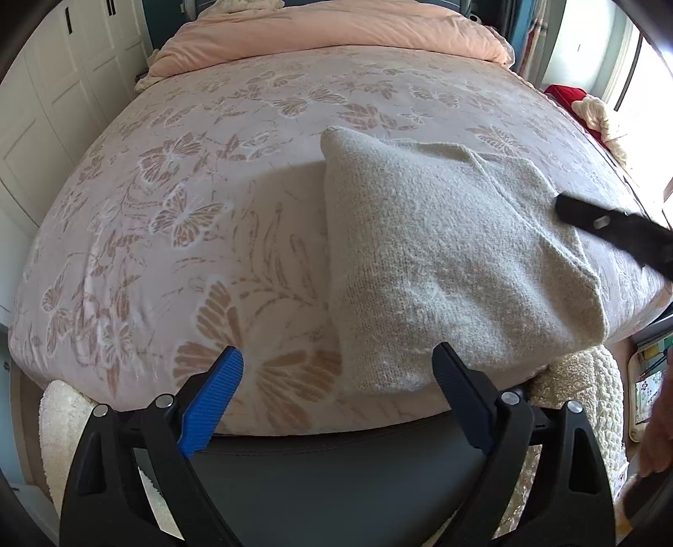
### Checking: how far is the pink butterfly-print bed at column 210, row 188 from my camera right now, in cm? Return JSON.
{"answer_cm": 28.3}

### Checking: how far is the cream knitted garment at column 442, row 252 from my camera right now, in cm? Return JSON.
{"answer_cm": 16.2}

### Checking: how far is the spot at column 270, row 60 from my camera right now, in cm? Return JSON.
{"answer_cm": 58.6}

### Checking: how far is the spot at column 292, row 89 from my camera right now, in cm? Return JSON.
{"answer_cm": 43.6}

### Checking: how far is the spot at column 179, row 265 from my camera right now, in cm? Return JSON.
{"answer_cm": 22.7}

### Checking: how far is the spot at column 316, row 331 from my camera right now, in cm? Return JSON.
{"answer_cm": 20.0}

